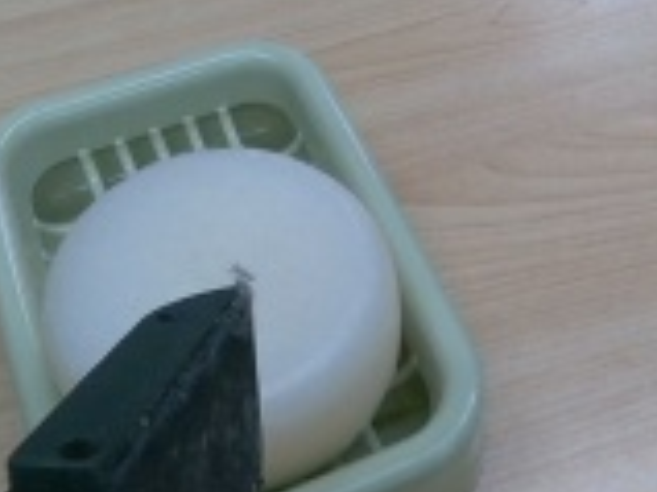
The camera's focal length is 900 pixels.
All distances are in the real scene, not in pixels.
| point column 448, row 175 / point column 411, row 370 distance | 0.079 m |
| point column 328, row 316 distance to camera | 0.163 m |
| which nearer point column 427, row 204 or point column 551, row 394 | point column 551, row 394 |
| farther one between point column 448, row 175 and point column 642, row 403 | point column 448, row 175 |
